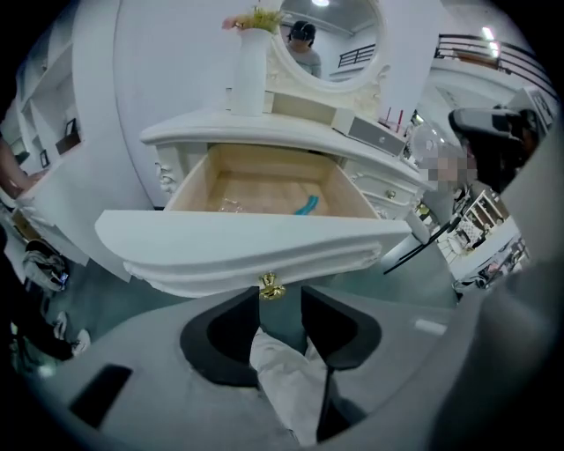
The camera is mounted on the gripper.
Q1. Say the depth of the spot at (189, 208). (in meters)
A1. The distance between the lens and the spot at (189, 208) is 0.193 m.

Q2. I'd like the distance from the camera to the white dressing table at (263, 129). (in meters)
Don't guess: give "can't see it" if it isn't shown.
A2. The estimated depth of the white dressing table at (263, 129) from the camera is 0.220 m.

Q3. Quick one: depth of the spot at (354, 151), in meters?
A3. The estimated depth of the spot at (354, 151) from the camera is 0.272 m.

